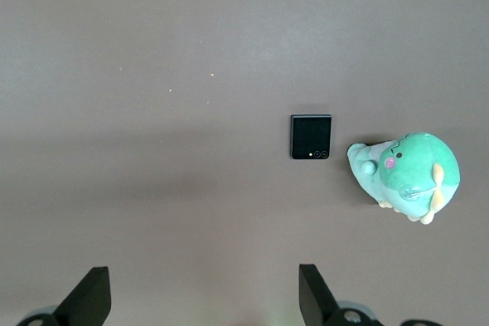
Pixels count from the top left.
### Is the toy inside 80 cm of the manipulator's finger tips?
yes

